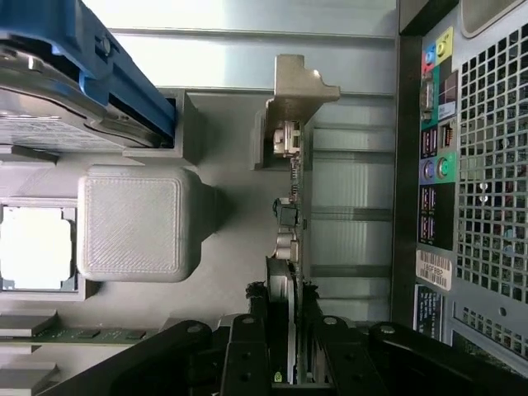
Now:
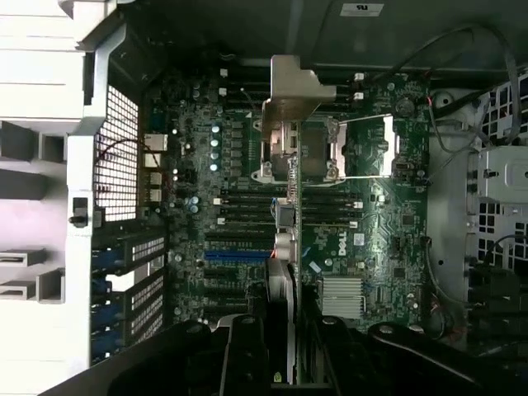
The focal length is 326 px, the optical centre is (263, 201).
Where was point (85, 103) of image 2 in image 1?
out of view
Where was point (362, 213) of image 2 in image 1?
out of view
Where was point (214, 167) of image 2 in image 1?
out of view
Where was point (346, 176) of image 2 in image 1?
out of view
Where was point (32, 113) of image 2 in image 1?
[198, 82]
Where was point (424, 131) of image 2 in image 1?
out of view
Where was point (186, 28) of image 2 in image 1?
out of view
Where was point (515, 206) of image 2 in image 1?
out of view
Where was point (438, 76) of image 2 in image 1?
out of view
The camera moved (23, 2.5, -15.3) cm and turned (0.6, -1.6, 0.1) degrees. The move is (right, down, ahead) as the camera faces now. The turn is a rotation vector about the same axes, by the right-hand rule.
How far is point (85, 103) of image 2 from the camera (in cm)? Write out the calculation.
Match in image 1: out of view, so can't triangulate
Estimated depth: about 22.1 cm
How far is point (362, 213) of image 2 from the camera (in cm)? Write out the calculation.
Match in image 1: out of view, so can't triangulate
Estimated depth: about 35.1 cm
